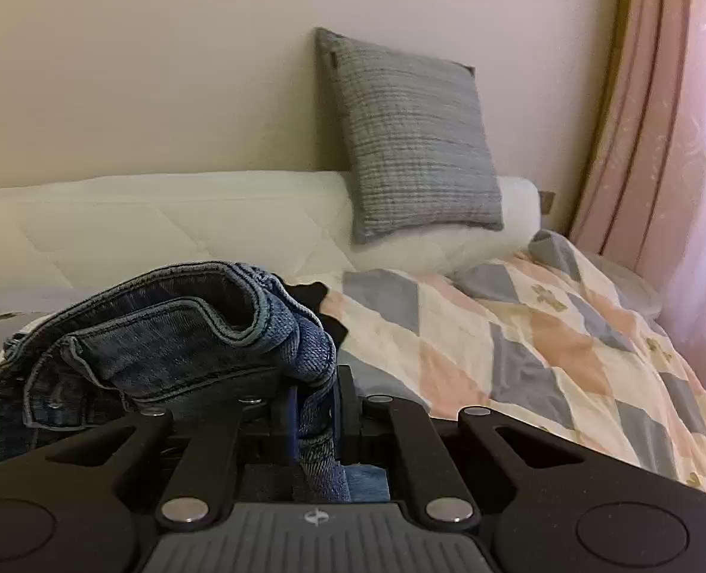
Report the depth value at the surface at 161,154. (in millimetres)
Looks like 729mm.
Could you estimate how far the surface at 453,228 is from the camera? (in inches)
Maybe 36.8in.
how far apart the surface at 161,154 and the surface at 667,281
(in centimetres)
Around 165.2cm.
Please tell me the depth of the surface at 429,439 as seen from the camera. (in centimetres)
Depth: 8.2cm.
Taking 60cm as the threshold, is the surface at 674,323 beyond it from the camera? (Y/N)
Y.
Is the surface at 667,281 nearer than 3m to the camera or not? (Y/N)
Y.
